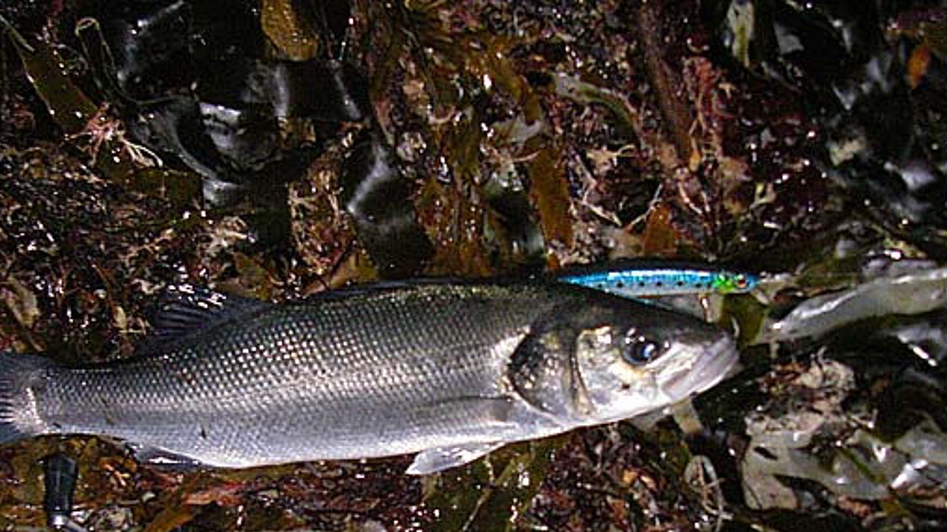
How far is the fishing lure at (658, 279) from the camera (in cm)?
74.5
